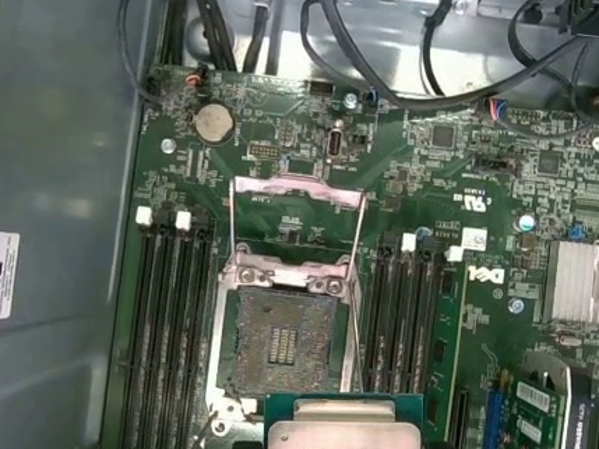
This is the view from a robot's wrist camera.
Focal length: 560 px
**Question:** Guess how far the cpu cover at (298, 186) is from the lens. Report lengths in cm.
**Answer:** 29.8

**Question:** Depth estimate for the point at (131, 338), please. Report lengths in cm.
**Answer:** 29.0

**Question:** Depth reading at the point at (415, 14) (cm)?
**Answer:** 31.6

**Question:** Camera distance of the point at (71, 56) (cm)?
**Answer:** 21.9

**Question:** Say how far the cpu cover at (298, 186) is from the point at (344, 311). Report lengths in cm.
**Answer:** 7.1

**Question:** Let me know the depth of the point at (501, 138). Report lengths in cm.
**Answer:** 29.8

